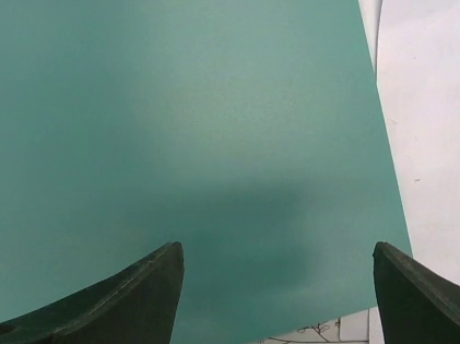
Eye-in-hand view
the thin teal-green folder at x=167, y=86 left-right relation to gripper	left
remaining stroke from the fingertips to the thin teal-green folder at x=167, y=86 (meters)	0.099
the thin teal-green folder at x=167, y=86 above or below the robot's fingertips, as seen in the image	above
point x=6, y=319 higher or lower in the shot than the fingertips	lower
